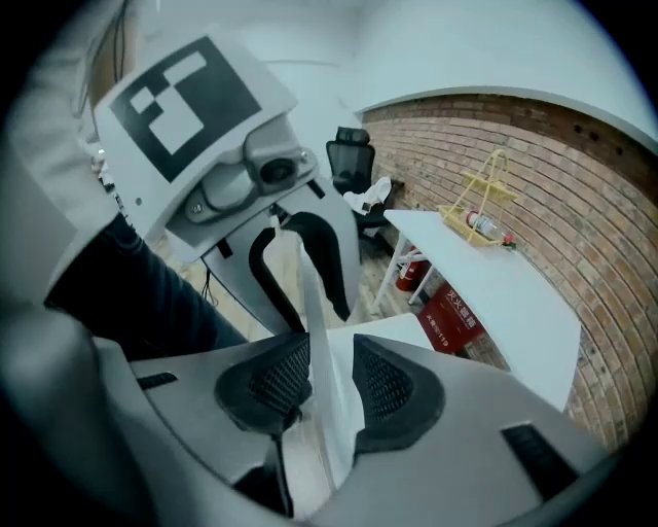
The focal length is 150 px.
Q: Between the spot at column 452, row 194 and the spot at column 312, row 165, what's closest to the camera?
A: The spot at column 312, row 165, I think.
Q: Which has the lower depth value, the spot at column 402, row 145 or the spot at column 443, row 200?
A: The spot at column 443, row 200 is nearer.
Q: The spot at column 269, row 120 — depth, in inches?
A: It's roughly 3.0 inches from the lens.
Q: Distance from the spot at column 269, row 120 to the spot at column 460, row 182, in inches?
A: 44.2 inches
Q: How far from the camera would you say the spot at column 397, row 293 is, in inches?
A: 47.2 inches or so.
